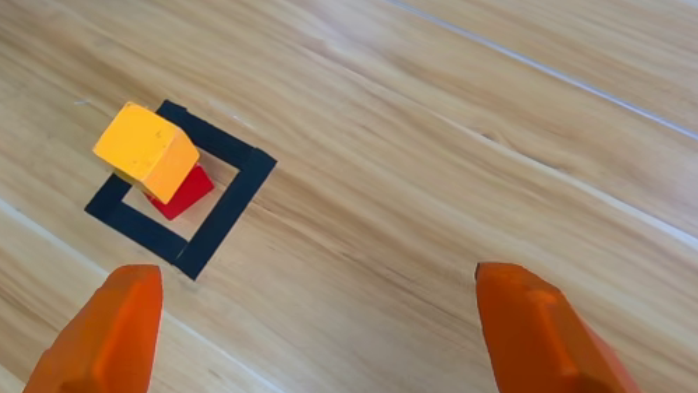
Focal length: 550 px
less depth (the red cube near <182, 190> vs the yellow cube near <144, 146>): the yellow cube
breadth of the yellow cube near <144, 146>: 5.3 centimetres
